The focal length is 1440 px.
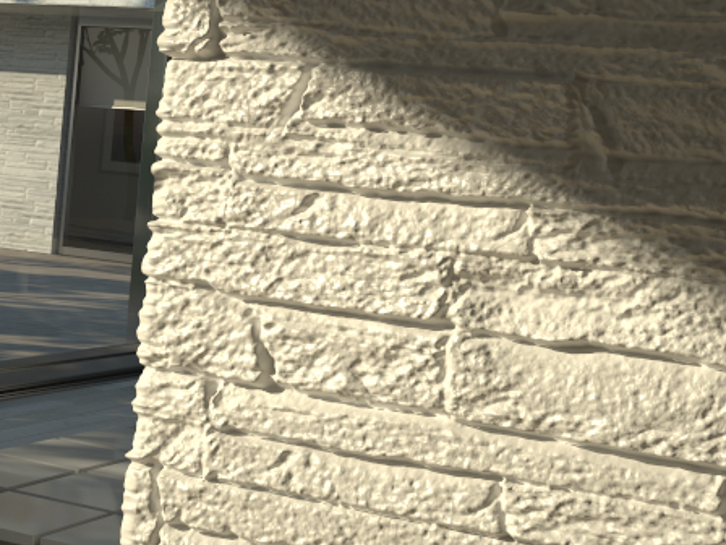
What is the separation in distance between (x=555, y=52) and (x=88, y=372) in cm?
643

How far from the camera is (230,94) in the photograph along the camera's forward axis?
1113 millimetres

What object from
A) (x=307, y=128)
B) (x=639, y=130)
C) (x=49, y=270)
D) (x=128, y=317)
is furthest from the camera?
(x=128, y=317)

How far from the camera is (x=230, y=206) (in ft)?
3.65

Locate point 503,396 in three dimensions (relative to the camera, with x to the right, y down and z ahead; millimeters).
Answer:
(99, 87, 1029)

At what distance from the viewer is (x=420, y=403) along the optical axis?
3.46 feet

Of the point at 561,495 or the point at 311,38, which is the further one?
the point at 311,38

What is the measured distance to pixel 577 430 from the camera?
1007 millimetres

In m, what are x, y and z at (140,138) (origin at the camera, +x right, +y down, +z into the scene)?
(-1.17, -0.70, 7.50)

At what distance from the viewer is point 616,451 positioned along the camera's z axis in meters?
1.01

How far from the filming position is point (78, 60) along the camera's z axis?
6.91 m

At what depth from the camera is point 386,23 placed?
1.06 metres

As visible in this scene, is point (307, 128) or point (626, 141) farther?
point (307, 128)

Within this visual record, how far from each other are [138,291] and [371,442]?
22.0ft

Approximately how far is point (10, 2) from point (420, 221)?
5700 millimetres

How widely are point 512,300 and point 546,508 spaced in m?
0.15

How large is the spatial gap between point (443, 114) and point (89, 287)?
6355 mm

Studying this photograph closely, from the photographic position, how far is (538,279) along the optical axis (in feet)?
3.35

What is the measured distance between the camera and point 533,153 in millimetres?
1018

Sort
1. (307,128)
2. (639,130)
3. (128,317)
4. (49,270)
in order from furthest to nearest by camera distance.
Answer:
1. (128,317)
2. (49,270)
3. (307,128)
4. (639,130)

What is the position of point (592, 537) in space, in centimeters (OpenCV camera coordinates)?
(16, 18, 101)

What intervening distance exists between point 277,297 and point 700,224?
321 mm
